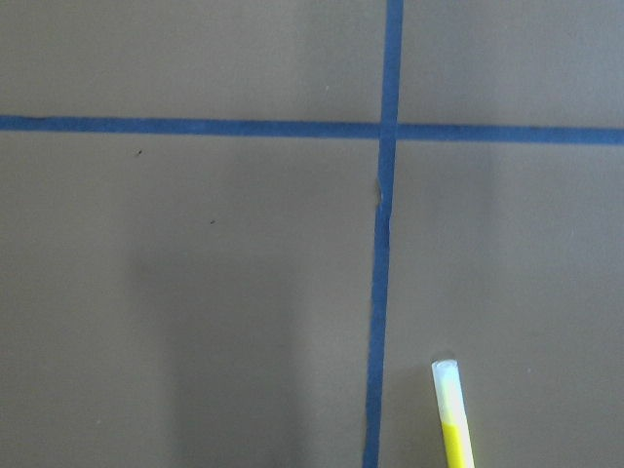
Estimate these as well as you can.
Prompt: Could you check if point (x=597, y=436) is closer to the camera than 14 cm? Answer in JSON.
Response: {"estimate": false}

Prompt: Report the depth value at point (x=248, y=130). Give it in cm. A rough figure will do. Answer in JSON.
Response: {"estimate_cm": 29}

Prompt: What is the distance between the camera and point (x=289, y=123), in cm? A rough figure will do. Answer in JSON.
Response: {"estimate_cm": 29}

Prompt: Find the distance between point (x=316, y=55) and the camera. Give it in cm. A rough figure will do. Answer in JSON.
Response: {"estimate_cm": 28}

Prompt: Estimate the camera's range to point (x=338, y=354). Give it in cm. A rough figure will do. Answer in JSON.
Response: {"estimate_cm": 29}

Prompt: What is the depth value of point (x=423, y=357), in cm? A rough figure will do. Answer in JSON.
Response: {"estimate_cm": 29}

Prompt: Need depth of point (x=264, y=306) from the camera. Give it in cm. A rough figure will do. Answer in JSON.
Response: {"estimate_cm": 29}

